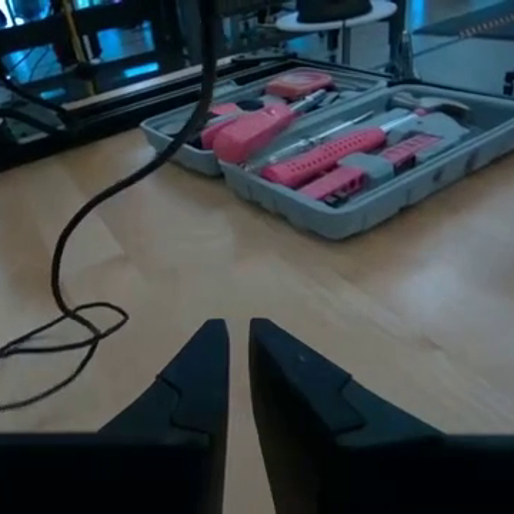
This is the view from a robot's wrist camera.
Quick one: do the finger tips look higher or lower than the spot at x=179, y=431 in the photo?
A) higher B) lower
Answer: A
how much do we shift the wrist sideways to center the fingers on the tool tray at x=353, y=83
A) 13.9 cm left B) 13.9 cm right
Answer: B
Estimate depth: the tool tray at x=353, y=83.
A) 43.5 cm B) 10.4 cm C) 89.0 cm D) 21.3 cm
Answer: A
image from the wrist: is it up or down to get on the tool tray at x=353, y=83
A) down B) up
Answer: B
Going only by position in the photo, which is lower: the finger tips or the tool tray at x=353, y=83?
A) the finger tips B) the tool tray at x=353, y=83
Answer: A
